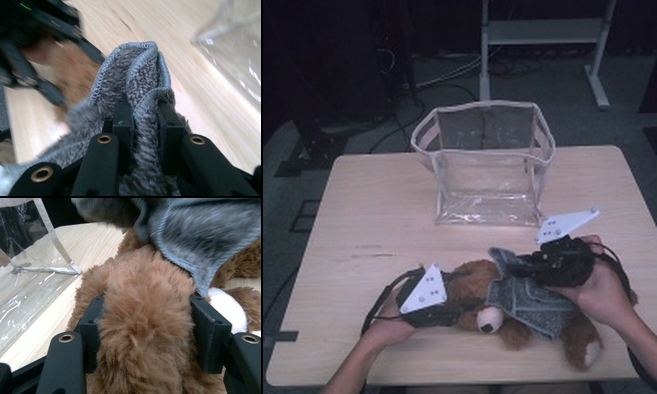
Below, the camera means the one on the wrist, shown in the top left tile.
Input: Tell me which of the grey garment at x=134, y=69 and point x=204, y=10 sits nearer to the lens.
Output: The grey garment at x=134, y=69.
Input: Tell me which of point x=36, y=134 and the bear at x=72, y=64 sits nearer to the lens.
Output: The bear at x=72, y=64.
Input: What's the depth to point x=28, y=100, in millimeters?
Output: 286 millimeters.
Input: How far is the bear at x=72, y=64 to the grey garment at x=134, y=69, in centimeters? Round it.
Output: 8 centimeters.
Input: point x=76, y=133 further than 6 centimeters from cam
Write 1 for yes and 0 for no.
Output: 1
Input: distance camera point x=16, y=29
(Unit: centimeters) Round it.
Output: 17 centimeters.
